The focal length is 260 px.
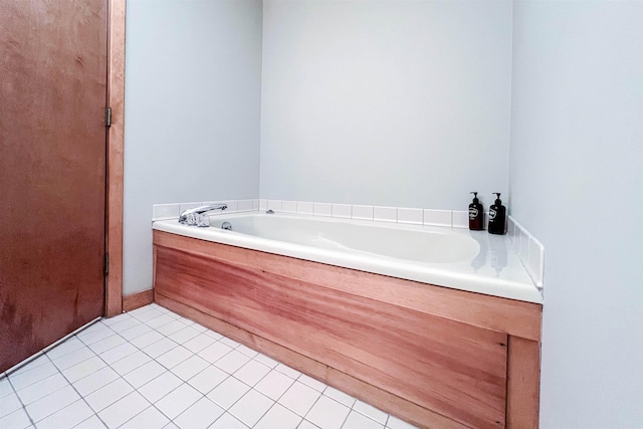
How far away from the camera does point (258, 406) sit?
872mm

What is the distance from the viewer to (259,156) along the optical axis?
236 centimetres

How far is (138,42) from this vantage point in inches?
59.5

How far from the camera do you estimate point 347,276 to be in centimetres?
90

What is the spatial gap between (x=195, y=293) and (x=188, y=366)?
43cm

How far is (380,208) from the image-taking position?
1.79 metres

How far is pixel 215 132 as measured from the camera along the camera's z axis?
1969mm

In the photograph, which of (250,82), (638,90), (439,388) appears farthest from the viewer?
(250,82)

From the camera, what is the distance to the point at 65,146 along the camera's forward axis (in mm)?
1226

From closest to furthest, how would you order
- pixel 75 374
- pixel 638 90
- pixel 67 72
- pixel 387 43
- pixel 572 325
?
1. pixel 638 90
2. pixel 572 325
3. pixel 75 374
4. pixel 67 72
5. pixel 387 43

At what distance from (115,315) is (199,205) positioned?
32.4 inches

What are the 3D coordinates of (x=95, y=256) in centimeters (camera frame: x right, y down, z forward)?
(-123, 23, 139)

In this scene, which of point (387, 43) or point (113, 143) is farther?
point (387, 43)

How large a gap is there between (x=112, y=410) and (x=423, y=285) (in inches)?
42.6

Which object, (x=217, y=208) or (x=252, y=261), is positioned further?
(x=217, y=208)

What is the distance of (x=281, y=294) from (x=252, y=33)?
2255 mm

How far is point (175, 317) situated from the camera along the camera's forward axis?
1.48 meters

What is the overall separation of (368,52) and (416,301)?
173 centimetres

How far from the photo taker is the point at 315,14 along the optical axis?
2.00 m

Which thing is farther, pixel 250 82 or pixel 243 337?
pixel 250 82

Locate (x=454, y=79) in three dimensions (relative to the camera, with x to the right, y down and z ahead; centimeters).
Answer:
(80, -81, 154)

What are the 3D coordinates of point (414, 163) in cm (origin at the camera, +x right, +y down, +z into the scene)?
(61, -34, 167)

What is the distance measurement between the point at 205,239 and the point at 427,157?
1.41 meters
